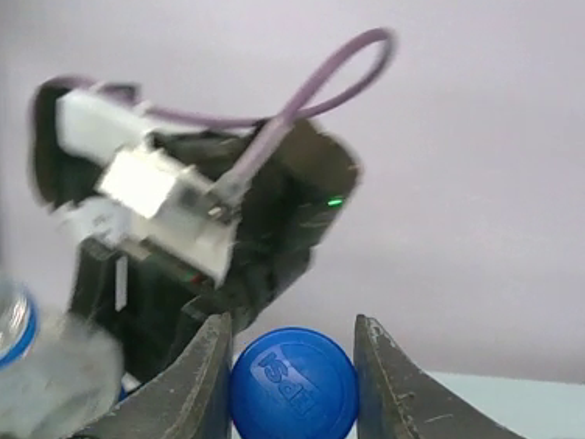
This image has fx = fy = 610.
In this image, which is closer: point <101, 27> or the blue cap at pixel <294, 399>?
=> the blue cap at pixel <294, 399>
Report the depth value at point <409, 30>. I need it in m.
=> around 0.796 m
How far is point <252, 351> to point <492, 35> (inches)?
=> around 30.4 in
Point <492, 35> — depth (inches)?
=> around 31.7 in
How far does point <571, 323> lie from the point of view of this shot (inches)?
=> around 39.8 in
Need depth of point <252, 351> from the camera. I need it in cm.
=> around 13.4 cm
